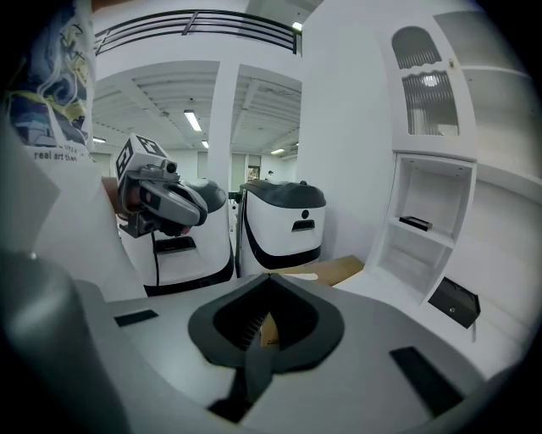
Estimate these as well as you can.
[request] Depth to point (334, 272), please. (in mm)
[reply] Point (334, 272) sits about 583 mm away.
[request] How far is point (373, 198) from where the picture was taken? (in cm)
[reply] Somewhere near 63.7 cm.
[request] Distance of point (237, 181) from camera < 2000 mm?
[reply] No
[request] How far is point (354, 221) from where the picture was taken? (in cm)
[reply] 76.9 cm from the camera.
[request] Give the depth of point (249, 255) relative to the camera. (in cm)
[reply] 79.6 cm or so.
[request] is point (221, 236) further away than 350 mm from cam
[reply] Yes
